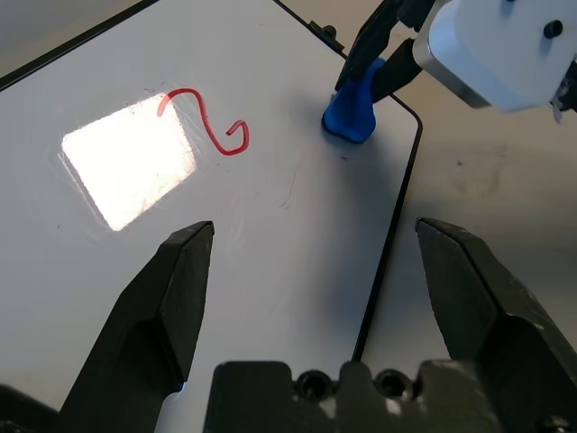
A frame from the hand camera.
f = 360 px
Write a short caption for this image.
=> A robot arm holds a blue object against a white board marked with a red squiggle.
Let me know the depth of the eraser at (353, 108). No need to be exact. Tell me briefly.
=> Approximately 24 centimetres.
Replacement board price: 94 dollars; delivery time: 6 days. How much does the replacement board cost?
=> The replacement board costs 94 dollars.
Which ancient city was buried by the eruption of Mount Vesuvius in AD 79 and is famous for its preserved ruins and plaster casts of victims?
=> Pompeii
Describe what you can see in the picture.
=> Dark gripper jaws frame a white, black-edged board with a curvy red line and a bright patch of reflected light, while another robotic gripper holds a blue object near the board's edge.
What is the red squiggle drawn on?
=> The red squiggle is on the white board with the black edge.
